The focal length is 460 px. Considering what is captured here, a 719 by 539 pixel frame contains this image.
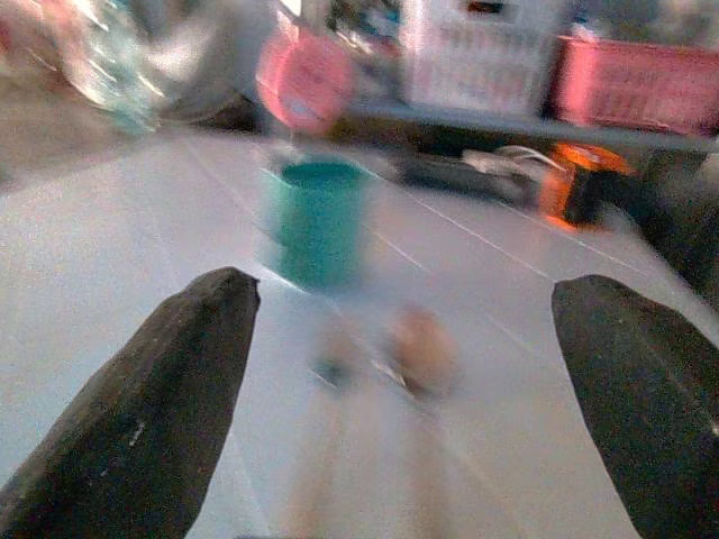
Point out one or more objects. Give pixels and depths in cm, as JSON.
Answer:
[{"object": "cup", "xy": [320, 220], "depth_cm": 34.1}]

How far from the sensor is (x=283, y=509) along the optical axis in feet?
0.604

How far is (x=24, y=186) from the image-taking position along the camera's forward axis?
1.564 ft

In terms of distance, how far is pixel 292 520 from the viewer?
18.0 cm

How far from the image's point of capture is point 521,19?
65.1cm

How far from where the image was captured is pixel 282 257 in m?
0.358

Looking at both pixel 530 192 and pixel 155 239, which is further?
pixel 530 192

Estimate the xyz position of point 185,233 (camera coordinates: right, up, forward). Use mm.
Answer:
(-158, 28, 408)

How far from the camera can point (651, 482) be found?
0.225ft

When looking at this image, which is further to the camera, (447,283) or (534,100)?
(534,100)

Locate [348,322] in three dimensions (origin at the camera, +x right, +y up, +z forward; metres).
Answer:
(-0.007, -0.040, 0.305)

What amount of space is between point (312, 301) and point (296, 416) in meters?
0.109

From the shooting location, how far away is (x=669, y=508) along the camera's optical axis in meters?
0.065

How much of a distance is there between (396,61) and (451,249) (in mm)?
438

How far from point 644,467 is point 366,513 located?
0.469 feet

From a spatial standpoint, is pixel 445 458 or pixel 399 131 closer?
pixel 445 458

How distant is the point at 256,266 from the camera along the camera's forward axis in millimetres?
361

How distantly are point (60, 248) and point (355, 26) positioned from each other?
0.694 meters
